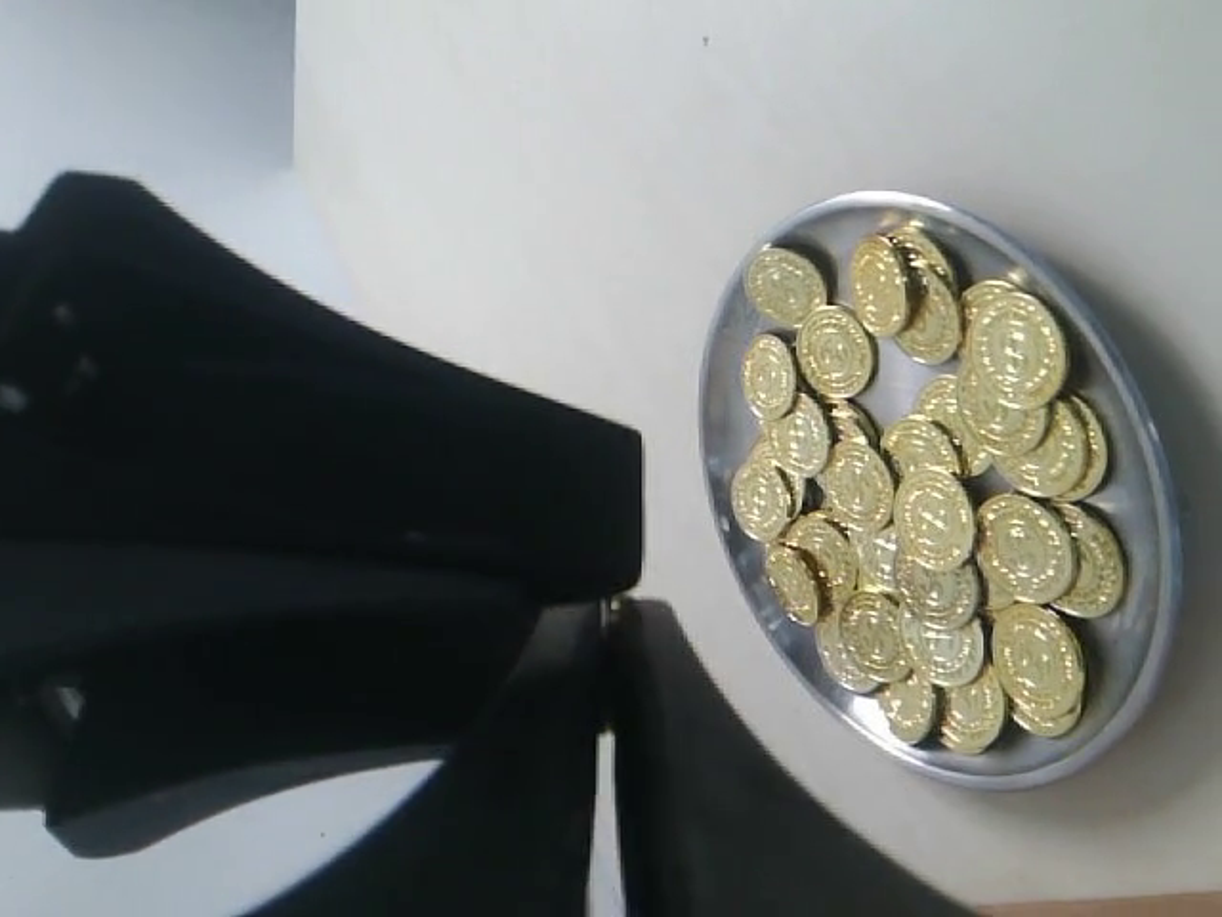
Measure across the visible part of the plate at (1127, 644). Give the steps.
Real size ~ 19.5 cm
Edge pixels: (823, 203), (1060, 779)
Size in the image = sqrt((1060 - 823)**2 + (779 - 203)**2) = 623 px
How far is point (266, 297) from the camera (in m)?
0.103
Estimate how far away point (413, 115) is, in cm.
68.1
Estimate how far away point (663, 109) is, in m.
0.416
